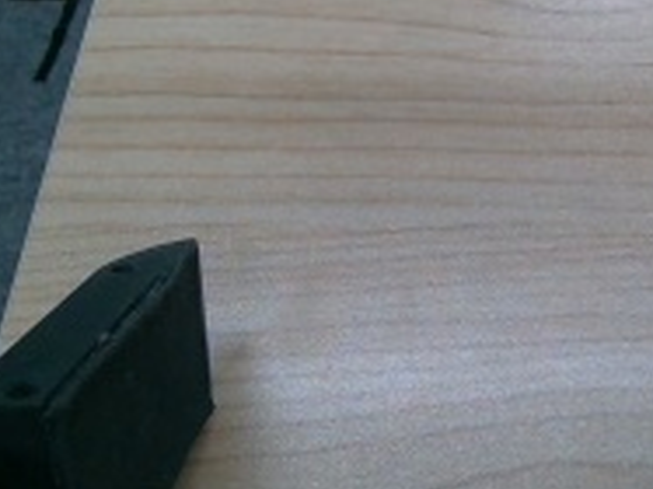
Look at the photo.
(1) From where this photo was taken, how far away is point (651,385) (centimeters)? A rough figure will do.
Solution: About 10 centimeters
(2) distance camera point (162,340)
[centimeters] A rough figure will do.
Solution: About 8 centimeters
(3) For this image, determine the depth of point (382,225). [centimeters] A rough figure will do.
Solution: About 11 centimeters
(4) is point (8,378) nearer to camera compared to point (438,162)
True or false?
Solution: True
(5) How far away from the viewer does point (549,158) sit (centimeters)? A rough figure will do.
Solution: About 12 centimeters
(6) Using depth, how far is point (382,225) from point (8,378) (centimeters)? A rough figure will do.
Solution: About 6 centimeters
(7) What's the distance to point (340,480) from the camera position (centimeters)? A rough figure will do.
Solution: About 10 centimeters
